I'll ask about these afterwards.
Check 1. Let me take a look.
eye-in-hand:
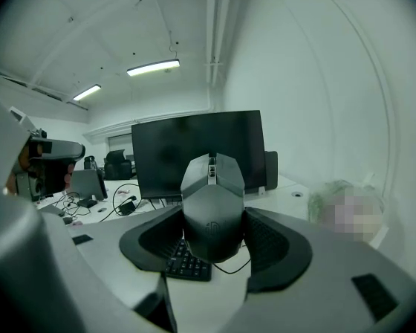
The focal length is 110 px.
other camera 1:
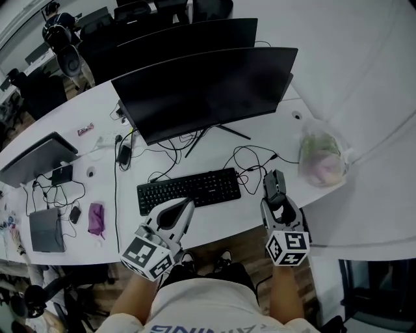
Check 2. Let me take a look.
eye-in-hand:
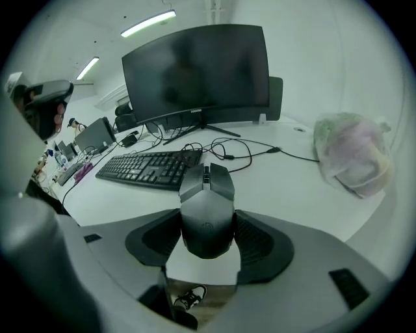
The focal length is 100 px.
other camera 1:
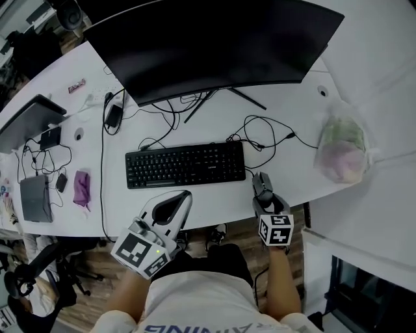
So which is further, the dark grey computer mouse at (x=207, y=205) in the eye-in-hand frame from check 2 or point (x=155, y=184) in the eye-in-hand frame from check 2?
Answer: point (x=155, y=184) in the eye-in-hand frame from check 2
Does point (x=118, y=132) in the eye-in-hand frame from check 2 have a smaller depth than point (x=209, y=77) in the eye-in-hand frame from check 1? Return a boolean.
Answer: true
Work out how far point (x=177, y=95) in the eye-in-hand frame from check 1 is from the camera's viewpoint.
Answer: 2854 mm
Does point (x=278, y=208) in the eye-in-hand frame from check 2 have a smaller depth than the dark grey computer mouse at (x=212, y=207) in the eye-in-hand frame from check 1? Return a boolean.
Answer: false
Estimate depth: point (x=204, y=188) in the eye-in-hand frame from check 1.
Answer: 100 mm
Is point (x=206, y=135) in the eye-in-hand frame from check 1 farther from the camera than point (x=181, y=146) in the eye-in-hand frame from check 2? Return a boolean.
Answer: true
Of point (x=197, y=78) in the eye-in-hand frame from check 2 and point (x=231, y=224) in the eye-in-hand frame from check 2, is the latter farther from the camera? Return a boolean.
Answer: false
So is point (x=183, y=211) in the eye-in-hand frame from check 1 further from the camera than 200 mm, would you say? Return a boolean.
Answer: false
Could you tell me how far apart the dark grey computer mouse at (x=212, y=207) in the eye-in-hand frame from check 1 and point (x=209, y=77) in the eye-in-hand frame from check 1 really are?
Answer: 3239 mm
